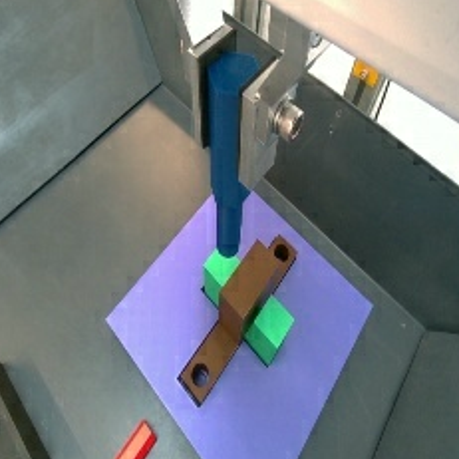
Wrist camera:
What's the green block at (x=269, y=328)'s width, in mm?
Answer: Something like 33 mm.
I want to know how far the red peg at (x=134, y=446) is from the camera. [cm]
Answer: Somewhere near 34.3 cm.
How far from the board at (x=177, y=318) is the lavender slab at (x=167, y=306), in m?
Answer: Straight line: 0.017 m.
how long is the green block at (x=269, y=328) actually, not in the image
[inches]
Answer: About 2.2 in.
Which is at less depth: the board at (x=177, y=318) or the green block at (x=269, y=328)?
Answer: The green block sits closer.
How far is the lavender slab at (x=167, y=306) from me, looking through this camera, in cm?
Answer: That's 37.3 cm.
